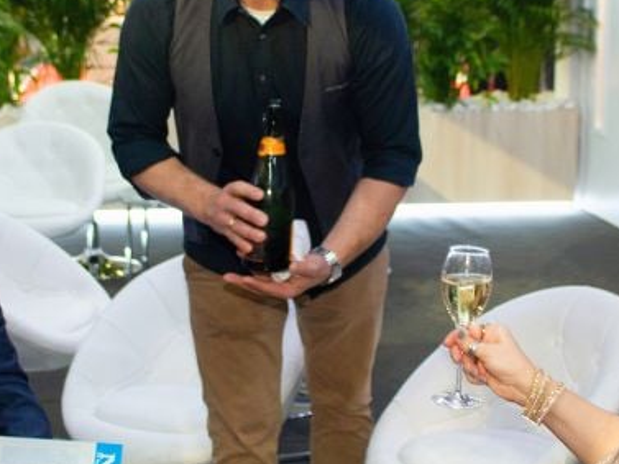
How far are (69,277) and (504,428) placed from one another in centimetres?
176

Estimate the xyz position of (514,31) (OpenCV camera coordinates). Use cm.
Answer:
(138, -135, 936)

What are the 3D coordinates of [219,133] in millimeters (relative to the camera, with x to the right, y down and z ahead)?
(-204, -222, 3121)

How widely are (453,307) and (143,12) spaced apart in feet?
3.45

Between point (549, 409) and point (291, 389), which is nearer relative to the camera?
point (549, 409)

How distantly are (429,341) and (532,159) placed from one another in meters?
3.49

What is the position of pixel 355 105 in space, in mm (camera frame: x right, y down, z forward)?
(105, -291, 3191)

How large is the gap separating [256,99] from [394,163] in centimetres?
36

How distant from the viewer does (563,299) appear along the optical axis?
3.70 metres

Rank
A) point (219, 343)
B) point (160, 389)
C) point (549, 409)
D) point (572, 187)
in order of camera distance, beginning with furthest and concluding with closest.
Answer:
point (572, 187) → point (160, 389) → point (219, 343) → point (549, 409)

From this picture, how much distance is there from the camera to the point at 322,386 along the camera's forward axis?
3.43 meters

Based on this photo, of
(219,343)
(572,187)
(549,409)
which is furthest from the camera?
(572,187)

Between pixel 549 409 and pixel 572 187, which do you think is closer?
pixel 549 409

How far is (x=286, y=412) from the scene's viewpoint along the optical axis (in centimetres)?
426

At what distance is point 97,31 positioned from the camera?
9.15 meters

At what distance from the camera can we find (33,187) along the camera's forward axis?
21.7 ft

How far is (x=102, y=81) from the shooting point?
958 centimetres

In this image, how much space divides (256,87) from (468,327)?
0.88 meters

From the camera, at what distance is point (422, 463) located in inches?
135

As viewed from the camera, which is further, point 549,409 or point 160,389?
point 160,389

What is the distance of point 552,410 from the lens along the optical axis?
2.47 metres

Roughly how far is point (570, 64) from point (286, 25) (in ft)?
23.3

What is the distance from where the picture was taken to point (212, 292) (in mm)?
3246
